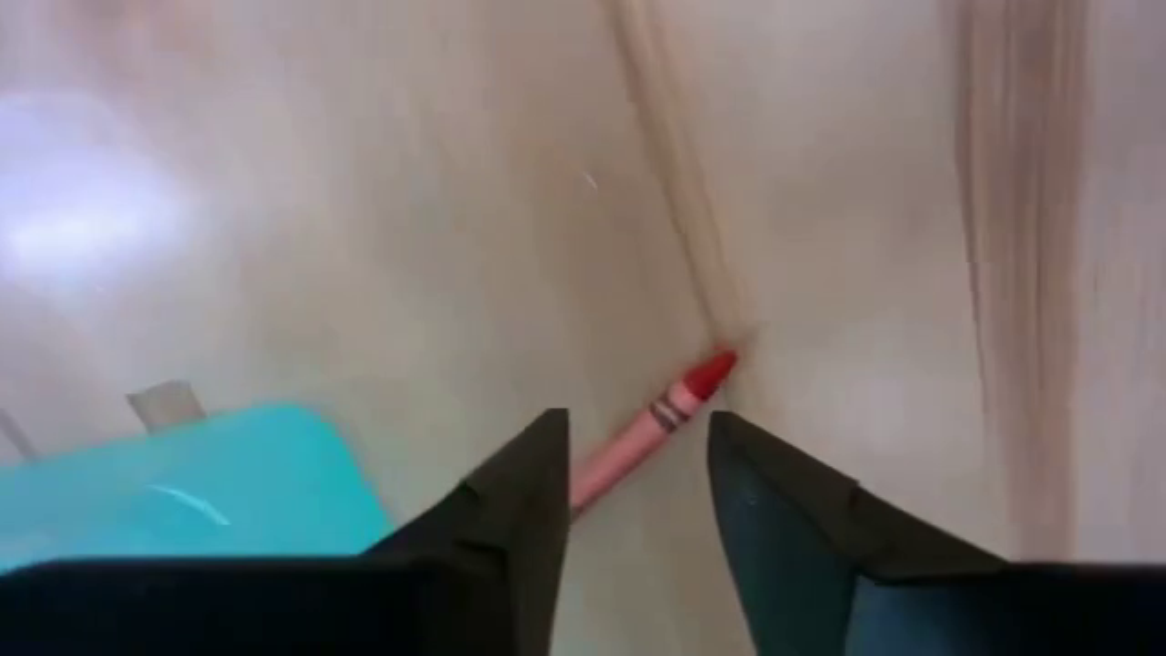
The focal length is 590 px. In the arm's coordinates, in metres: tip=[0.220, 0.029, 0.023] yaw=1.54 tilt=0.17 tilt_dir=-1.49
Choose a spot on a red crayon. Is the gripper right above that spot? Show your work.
Red crayon: at (642, 438)
Going straight down, the gripper lands at: (655, 363)
Gap right in the image ≈ -0.002 m
Gap up in the image ≈ -0.021 m
Image right, in the arm's axes = (cos(yaw), sin(yaw)) = (cos(1.54), sin(1.54)) = (0.031, 1.000)
Image up, in the arm's axes = (-sin(yaw), cos(yaw)) = (-1.000, 0.031)
Move = gap right · image right + gap up · image up = -0.002 · (0.031, 1.000) + (-0.021) · (-1.000, 0.031) = (0.021, -0.003) m
Goal = tip + move = (0.220, 0.029) + (0.021, -0.003) = (0.241, 0.026) m
Distance to move = √(0.021² + (-0.003)²) = 0.021 m
Lined up (within 0.02 m)? 0.021 ≥ 0.02, so no
